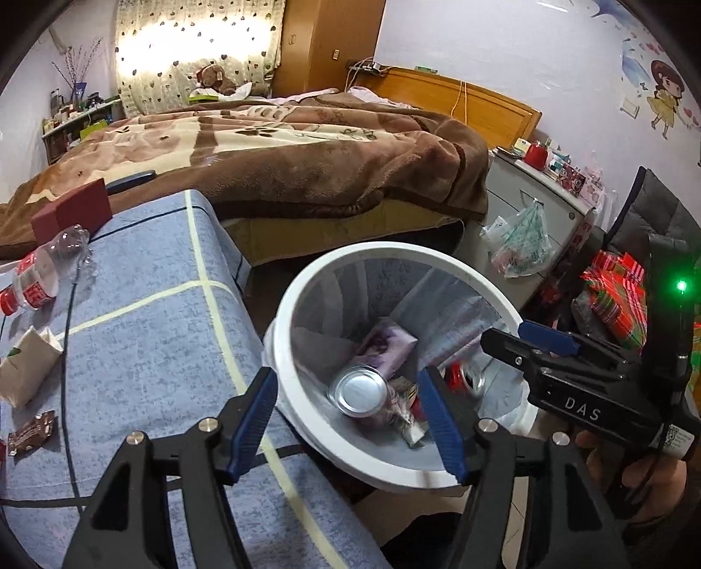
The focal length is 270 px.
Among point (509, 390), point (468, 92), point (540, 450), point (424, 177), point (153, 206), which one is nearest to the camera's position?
point (540, 450)

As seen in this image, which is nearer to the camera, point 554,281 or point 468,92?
point 554,281

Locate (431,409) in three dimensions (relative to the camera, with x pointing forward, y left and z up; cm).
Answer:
(9.7, -3.3, -4.2)

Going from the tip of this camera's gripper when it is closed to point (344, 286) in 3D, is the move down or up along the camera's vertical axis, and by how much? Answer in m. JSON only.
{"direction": "up", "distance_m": 0.052}

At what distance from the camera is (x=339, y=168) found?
0.595 metres

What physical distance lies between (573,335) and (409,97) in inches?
66.46

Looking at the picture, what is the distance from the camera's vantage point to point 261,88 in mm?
1653

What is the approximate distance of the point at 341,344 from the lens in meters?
0.332

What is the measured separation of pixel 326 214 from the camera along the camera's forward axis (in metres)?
0.606

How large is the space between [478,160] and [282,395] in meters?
0.933

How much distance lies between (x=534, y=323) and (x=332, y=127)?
91.0cm

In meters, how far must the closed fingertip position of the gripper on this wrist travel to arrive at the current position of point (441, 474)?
0.091

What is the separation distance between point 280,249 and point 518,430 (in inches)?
22.56

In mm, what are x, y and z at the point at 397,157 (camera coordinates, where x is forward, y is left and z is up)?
(664, -139, 402)

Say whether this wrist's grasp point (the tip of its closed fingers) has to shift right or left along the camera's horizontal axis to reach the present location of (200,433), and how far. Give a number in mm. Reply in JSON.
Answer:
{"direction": "left", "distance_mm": 46}

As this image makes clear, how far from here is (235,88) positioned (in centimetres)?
157.2

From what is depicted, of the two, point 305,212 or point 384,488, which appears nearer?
point 384,488

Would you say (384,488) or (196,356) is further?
(196,356)

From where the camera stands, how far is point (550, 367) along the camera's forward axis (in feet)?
0.370

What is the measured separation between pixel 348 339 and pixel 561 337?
24.5cm

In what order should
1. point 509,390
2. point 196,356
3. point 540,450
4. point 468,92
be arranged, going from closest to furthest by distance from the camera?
point 540,450 < point 196,356 < point 509,390 < point 468,92

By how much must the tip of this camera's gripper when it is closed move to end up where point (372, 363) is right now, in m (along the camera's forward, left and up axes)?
(0.184, -0.030, -0.038)

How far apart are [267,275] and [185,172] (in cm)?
34.0

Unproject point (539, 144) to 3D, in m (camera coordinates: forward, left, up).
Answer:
(0.619, -0.650, 0.536)

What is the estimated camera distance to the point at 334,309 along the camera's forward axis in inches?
11.41

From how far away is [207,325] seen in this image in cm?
18.3

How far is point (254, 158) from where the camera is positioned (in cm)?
50.5
